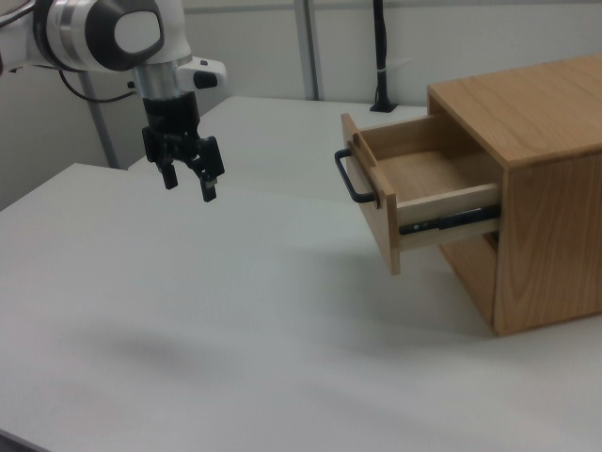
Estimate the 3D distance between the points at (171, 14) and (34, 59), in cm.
18.5
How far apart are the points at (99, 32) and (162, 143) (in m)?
0.225
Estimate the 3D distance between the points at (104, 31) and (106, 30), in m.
0.002
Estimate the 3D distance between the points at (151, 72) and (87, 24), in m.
0.123
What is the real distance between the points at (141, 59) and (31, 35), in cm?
13.7
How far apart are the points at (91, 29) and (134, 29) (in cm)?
5.2
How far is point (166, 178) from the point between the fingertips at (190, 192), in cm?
4.8
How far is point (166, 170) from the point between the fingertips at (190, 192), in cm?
5.4
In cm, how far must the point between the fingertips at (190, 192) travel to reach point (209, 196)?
5.5
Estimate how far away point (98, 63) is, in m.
0.696
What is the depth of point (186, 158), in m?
0.852
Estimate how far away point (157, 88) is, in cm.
78.9
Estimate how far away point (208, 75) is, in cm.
79.9
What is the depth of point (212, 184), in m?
0.874
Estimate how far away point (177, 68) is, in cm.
78.4
